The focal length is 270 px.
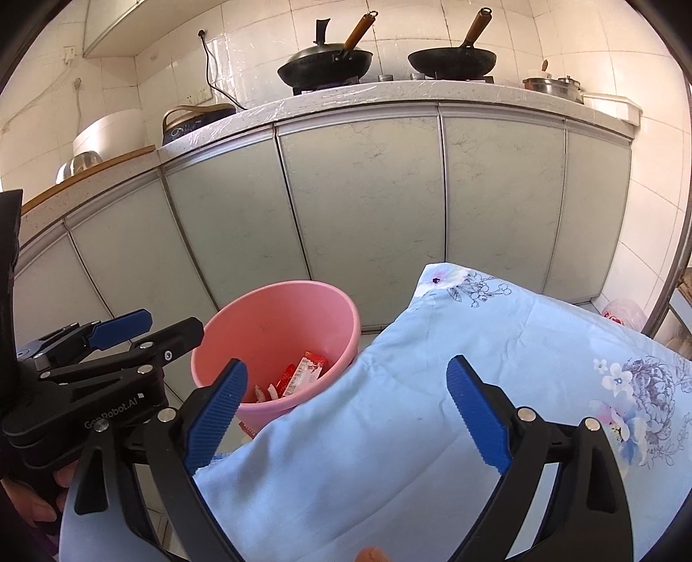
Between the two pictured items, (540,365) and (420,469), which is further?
(540,365)

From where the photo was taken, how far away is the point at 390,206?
25.62 inches

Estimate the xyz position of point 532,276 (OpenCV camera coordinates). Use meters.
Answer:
(0.620, -0.029, 0.733)

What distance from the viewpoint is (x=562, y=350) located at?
0.217 m

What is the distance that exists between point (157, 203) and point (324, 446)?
0.757m

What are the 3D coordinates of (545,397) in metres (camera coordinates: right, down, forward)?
(0.191, 0.107, 0.186)

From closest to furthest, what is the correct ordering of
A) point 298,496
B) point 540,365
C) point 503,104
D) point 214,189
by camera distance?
point 298,496 → point 540,365 → point 503,104 → point 214,189

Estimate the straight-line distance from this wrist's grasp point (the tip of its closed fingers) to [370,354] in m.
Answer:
0.144

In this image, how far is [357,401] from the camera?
230 millimetres

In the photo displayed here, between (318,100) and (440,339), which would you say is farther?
(318,100)

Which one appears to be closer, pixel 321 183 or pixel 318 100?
pixel 318 100

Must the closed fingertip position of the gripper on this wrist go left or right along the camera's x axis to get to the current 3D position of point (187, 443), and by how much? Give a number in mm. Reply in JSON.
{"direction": "left", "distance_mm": 49}

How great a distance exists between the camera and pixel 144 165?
1.678 ft

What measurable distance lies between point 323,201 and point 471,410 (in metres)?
0.634

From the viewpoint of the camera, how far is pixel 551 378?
198mm

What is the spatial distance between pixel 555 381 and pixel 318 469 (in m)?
0.240

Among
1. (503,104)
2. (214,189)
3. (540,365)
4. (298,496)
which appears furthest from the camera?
(214,189)

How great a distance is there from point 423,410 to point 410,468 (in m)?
0.057

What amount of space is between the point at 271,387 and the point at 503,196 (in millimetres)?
710

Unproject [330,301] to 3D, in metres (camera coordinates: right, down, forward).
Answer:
(-0.023, 0.022, 0.378)

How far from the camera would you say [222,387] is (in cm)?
8.8

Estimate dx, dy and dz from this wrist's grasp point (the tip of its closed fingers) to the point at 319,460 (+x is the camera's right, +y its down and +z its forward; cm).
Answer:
(-2.3, 10.9, 5.7)

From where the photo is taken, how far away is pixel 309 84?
0.662 metres

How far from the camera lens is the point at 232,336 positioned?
1.238 ft

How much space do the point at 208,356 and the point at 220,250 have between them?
1.699 ft

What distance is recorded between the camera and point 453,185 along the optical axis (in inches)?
23.65

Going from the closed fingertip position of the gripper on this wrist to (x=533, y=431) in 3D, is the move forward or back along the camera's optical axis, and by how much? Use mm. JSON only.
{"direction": "back", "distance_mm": 71}
